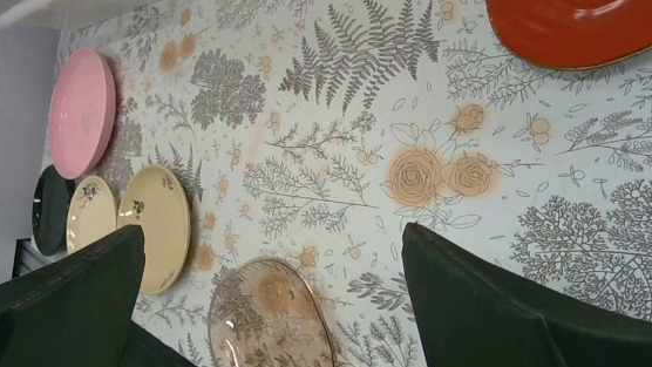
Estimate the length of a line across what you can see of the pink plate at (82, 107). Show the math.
Real size ≈ 19.3 cm
Opposite edges: (77, 177), (88, 48)
Size in the image = √((88 − 77)² + (177 − 48)²) = 129 px
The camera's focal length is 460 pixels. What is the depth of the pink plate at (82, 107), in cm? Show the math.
Distance = focal length × real size / size in the image = 460 × 19.3 / 129 = 68.8 cm
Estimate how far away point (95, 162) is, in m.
0.655
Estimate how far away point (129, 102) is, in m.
0.633
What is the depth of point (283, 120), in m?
0.431
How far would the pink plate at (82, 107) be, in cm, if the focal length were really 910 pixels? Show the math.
Distance = focal length × real size / size in the image = 910 × 19.3 / 129 = 136.1 cm
